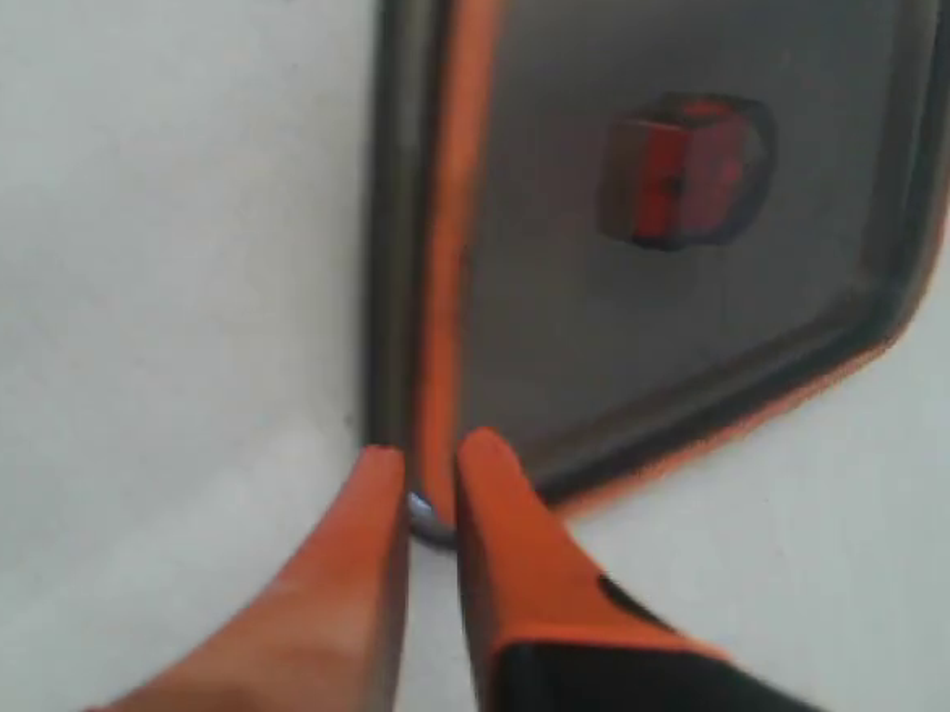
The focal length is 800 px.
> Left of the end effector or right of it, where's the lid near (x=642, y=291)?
Right.
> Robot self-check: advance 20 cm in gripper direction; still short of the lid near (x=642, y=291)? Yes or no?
No.
